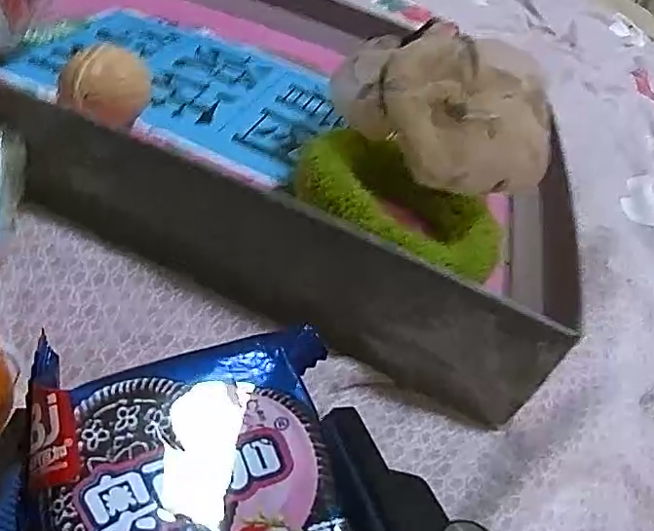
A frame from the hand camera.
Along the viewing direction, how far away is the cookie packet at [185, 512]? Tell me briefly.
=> Approximately 3.3 inches.
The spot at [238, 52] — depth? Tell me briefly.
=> Approximately 11.5 inches.
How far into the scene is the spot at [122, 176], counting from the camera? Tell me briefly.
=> Approximately 6.1 inches.
